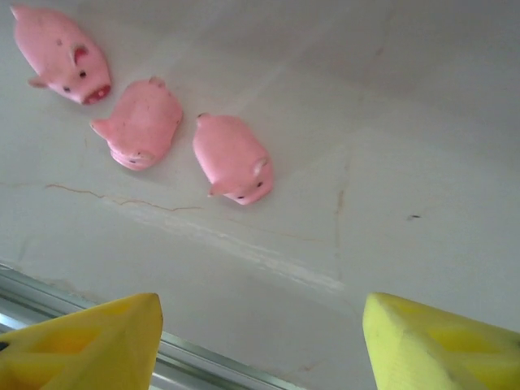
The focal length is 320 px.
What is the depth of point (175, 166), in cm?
17.7
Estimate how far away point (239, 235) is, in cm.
18.1
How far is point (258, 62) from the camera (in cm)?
16.1
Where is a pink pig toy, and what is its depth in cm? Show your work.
Location: (69, 64)
Endpoints: (29, 61), (92, 42)
Apparent size = √((92 − 29)² + (61 − 42)²) = 66 px
True size ≈ 3.1 cm
Depth = focal length × true size / apparent size = 320 × 3.1 / 66 = 15.0 cm
